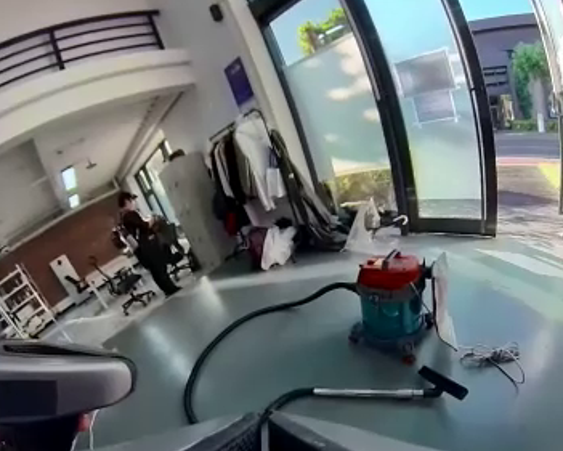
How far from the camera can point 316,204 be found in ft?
7.74

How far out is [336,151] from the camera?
8.496 ft

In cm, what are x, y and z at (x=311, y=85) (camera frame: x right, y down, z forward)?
(31.3, -143.9, 245.6)

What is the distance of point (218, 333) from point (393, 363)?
1.22m

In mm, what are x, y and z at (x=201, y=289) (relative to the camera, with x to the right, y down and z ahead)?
(-903, 692, 2549)

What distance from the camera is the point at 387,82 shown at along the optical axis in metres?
1.95

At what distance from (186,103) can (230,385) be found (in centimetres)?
355.3

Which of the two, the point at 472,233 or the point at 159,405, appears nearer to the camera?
the point at 159,405

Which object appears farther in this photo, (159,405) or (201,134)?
(201,134)

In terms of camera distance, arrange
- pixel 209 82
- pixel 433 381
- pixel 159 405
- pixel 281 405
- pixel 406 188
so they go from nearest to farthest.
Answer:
pixel 433 381 → pixel 281 405 → pixel 159 405 → pixel 406 188 → pixel 209 82

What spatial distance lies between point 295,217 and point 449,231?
147.3 cm

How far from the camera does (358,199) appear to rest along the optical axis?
2.67 m

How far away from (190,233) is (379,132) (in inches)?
119.63

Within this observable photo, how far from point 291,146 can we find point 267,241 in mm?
1023

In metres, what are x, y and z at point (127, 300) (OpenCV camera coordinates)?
(-2.767, 1.220, 3.695)

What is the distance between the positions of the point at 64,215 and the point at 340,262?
6929mm

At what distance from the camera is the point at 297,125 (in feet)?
8.80

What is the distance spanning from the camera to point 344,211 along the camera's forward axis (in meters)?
2.87

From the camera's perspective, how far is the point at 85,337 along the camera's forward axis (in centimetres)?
273.8

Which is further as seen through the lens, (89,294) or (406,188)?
(89,294)

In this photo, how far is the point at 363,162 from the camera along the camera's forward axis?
96.19 inches

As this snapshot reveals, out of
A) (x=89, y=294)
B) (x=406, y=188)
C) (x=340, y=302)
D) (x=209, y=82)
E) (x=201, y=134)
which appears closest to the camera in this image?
(x=340, y=302)

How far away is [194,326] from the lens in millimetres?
1809
